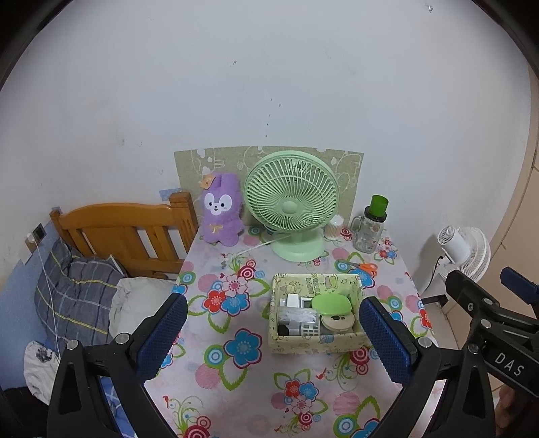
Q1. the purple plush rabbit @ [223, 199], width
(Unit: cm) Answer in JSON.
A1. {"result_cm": 10.8}

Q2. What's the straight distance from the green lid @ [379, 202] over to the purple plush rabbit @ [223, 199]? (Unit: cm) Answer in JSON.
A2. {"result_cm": 44.9}

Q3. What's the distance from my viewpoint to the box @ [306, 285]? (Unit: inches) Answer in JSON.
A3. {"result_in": 17.8}

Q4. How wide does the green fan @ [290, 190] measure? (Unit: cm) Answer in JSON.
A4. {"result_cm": 21.3}

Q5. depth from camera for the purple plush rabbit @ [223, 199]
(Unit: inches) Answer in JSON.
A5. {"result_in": 23.4}

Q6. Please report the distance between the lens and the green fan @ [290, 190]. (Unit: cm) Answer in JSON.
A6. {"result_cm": 41.0}

